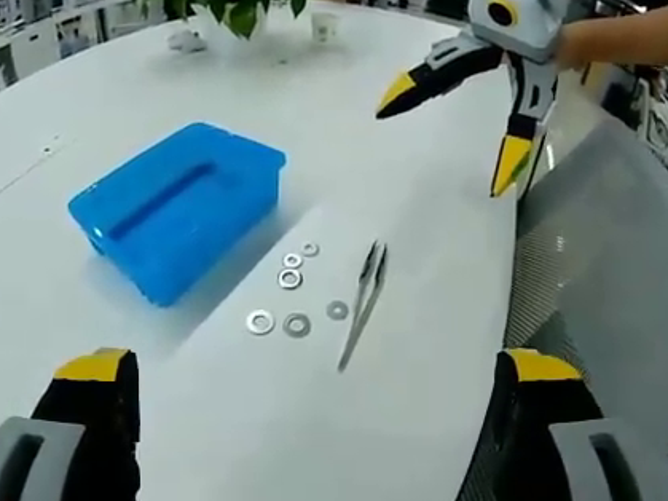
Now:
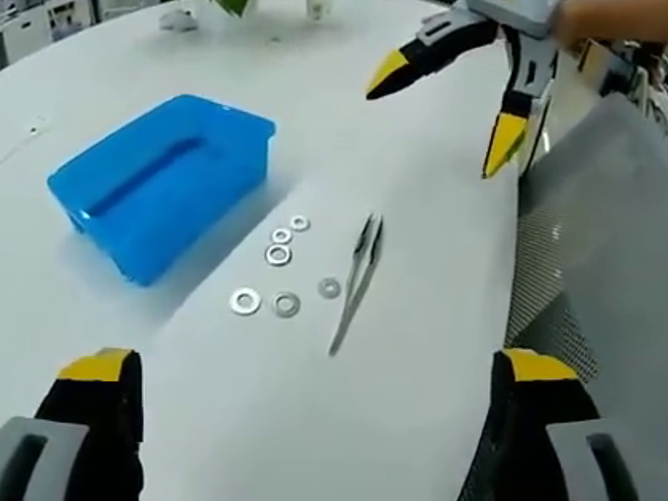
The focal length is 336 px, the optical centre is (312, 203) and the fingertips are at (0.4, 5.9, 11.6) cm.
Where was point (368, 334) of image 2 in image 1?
[374, 352]
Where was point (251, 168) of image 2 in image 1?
[263, 196]
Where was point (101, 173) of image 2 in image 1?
[119, 198]
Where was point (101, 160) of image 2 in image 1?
[119, 186]
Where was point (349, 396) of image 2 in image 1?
[356, 409]
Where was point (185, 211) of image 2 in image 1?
[203, 238]
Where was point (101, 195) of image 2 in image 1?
[119, 219]
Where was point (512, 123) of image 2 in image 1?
[517, 145]
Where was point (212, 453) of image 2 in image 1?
[227, 461]
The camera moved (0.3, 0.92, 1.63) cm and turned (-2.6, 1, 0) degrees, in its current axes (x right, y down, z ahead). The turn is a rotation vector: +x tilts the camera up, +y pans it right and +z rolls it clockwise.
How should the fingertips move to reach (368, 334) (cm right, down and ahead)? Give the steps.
Match in image 1: (374, 352)
Lens distortion: too large to triangulate
Estimated depth ≈ 20.2 cm
Right of the camera ≈ 3.6 cm
Down from the camera ≈ 8.4 cm
From the fingertips = (right, down, depth) - fingertips = (3.6, 8.4, 20.2) - (0.4, 5.9, 11.6) = (3.2, 2.5, 8.6) cm
Between the fingers? no
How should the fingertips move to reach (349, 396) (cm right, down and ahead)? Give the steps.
Match in image 1: (356, 409)
Lens distortion: too large to triangulate
Estimated depth ≈ 17.0 cm
Right of the camera ≈ 2.1 cm
Down from the camera ≈ 11.1 cm
From the fingertips = (right, down, depth) - fingertips = (2.1, 11.1, 17.0) - (0.4, 5.9, 11.6) = (1.7, 5.2, 5.4) cm
Between the fingers? no
